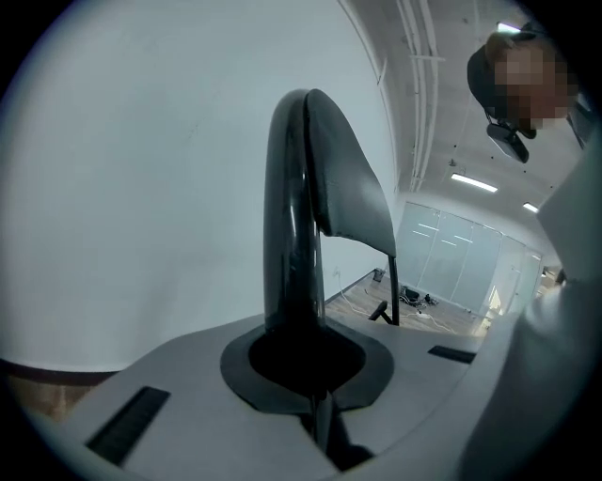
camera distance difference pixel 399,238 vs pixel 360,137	2.60 meters.
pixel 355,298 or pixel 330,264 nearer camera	Pixel 330,264.
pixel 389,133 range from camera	1.29 meters.
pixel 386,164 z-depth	1.43 meters.
